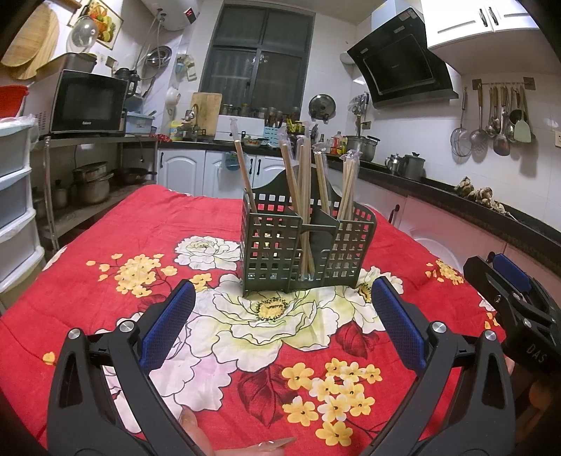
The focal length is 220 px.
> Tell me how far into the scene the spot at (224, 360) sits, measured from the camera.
0.160 m.
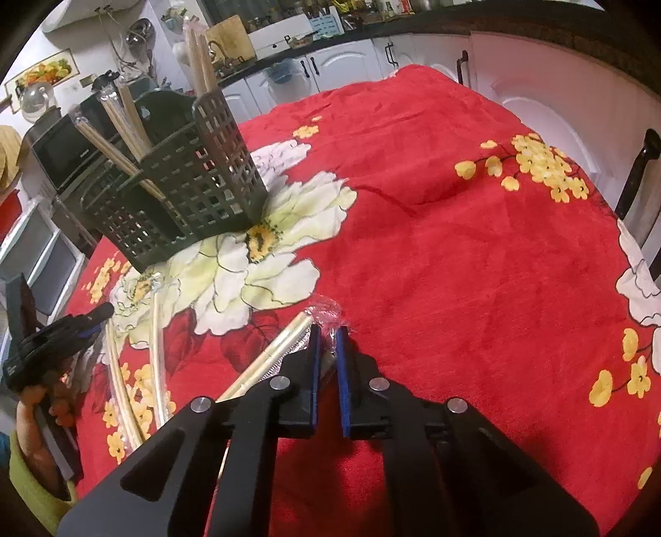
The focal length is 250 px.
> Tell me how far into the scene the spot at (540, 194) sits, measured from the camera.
0.129 m.
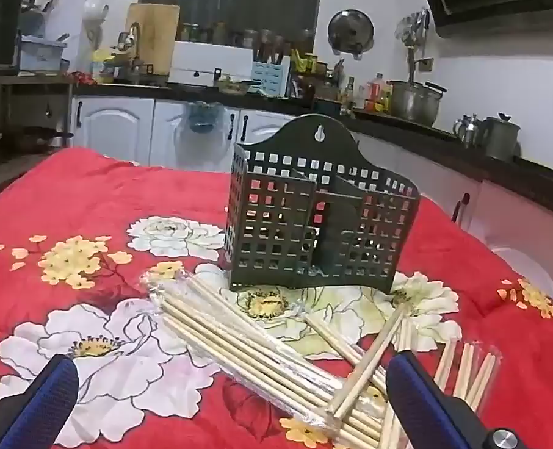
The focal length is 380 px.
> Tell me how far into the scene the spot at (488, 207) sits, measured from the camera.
0.673 m.
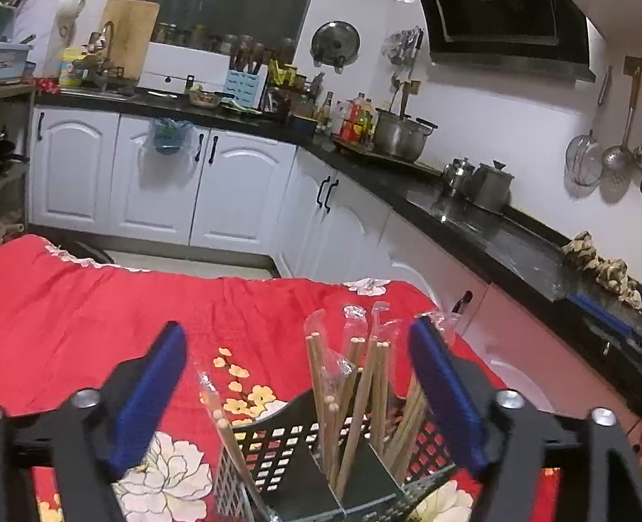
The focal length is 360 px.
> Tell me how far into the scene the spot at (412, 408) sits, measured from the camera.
0.278 m.
